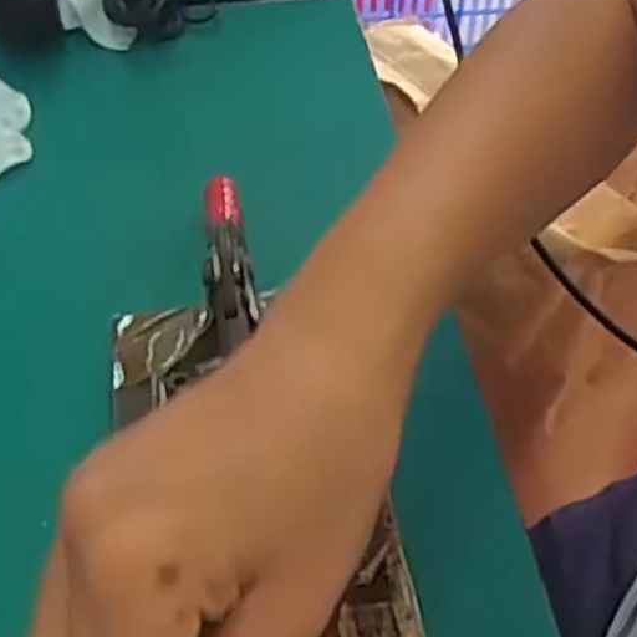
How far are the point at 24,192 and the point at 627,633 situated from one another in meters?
0.340

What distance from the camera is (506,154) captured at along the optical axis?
1.092 ft

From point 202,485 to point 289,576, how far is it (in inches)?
1.27

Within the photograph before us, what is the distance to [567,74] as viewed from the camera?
13.72 inches

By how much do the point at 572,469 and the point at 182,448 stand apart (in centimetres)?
57.6

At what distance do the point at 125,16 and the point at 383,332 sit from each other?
0.326 m

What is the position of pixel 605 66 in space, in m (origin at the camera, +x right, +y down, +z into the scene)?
(0.106, -0.093, 0.357)

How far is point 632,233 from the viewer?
60.6 centimetres

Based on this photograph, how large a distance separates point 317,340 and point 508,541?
0.656 feet

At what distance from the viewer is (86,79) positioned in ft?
1.748

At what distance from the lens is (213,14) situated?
556mm

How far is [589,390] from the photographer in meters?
0.713

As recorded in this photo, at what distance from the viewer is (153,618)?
0.232m

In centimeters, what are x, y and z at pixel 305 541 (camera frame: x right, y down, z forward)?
(-0.3, 5.3, 24.6)

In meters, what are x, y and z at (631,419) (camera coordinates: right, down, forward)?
(0.244, 0.078, 0.784)

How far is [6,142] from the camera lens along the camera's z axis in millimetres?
480

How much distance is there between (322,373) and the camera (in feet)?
0.855
